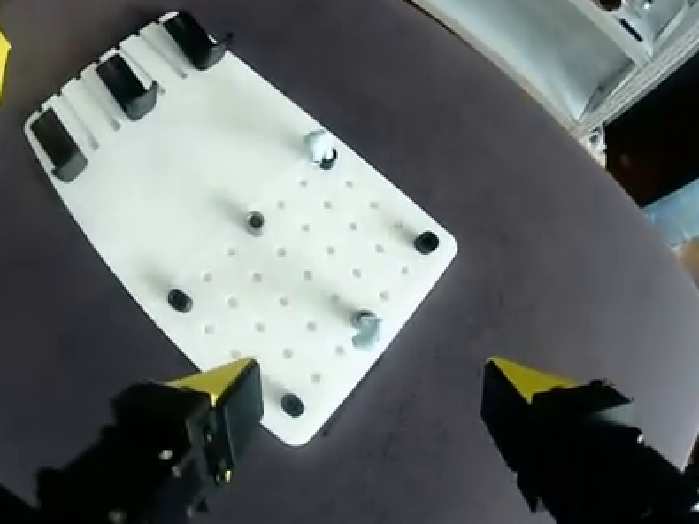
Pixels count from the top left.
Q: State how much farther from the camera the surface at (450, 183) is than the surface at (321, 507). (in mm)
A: 69 millimetres
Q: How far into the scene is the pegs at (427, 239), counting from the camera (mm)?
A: 224 millimetres
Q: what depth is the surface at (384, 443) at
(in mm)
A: 200 millimetres
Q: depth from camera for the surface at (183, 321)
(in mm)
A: 191 millimetres
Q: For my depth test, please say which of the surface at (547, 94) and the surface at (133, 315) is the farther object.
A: the surface at (547, 94)
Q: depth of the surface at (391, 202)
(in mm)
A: 231 millimetres
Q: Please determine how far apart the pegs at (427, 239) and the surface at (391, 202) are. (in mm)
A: 32 millimetres
